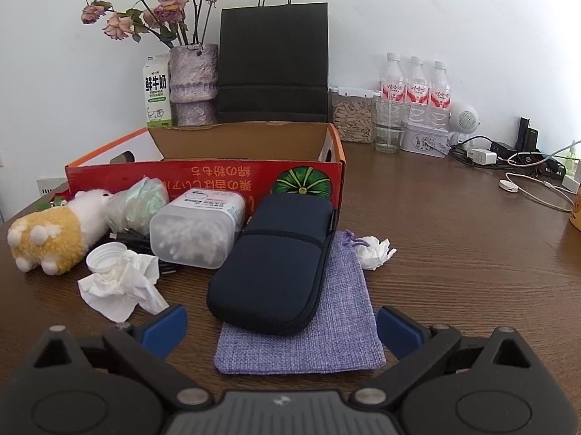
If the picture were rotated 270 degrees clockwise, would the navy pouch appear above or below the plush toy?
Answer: Above
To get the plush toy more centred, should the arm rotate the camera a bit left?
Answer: Yes
